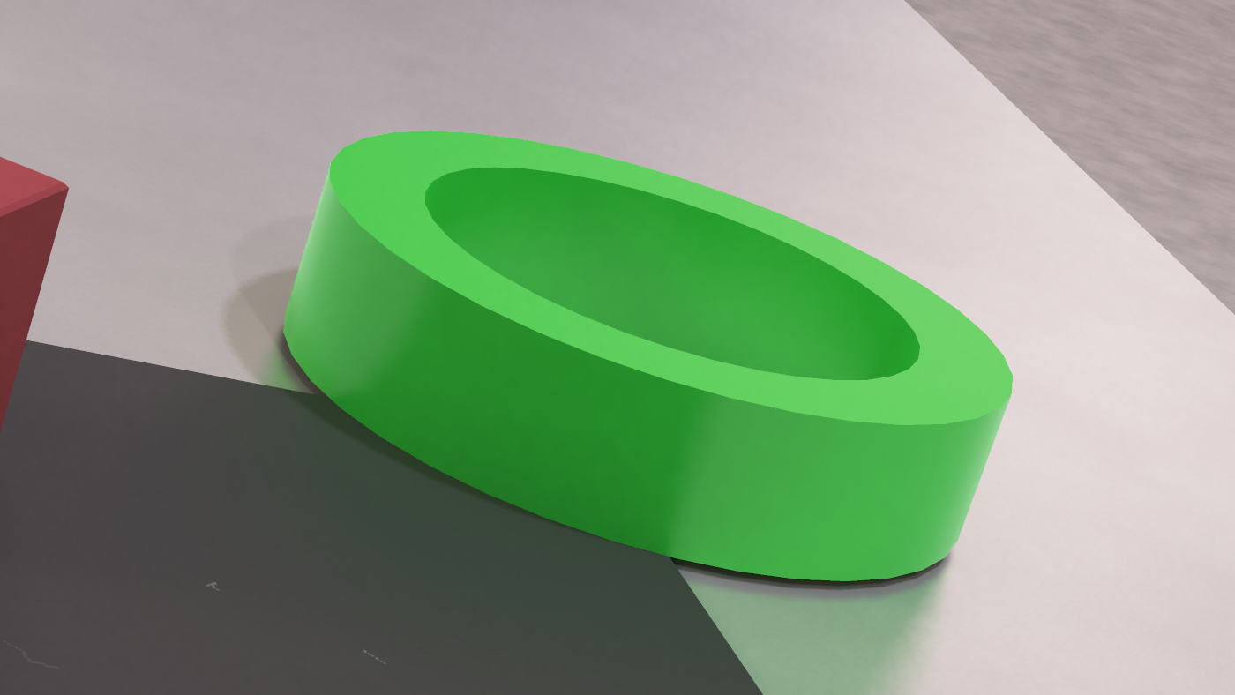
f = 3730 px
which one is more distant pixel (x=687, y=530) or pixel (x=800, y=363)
pixel (x=800, y=363)
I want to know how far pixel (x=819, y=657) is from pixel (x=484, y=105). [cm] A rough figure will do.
approx. 23 centimetres
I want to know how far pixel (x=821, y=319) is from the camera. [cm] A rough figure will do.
approx. 58 centimetres
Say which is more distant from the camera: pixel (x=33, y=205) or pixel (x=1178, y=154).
pixel (x=1178, y=154)
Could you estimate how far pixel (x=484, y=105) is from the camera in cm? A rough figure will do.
approx. 70 centimetres
